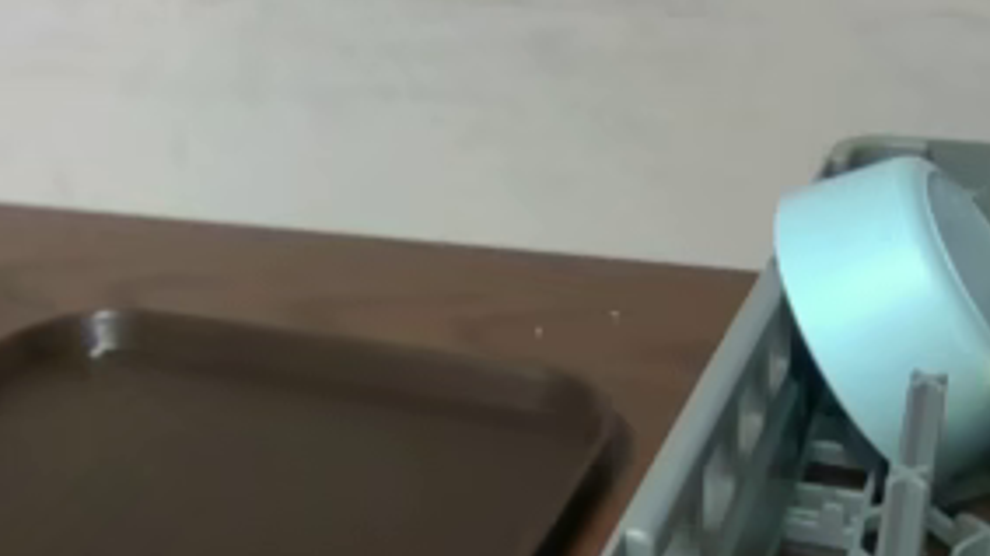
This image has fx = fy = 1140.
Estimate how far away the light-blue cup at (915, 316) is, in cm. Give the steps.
Physical size ≈ 10.5 cm
Endpoints: (845, 175), (985, 456)
Apparent size = √((985 − 845)² + (456 − 175)²) = 314 px
Depth = focal length × physical size ÷ apparent size = 1140 × 10.5 ÷ 314 = 38.1 cm
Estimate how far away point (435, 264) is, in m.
0.635
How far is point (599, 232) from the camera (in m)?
0.640
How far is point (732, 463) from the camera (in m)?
0.323
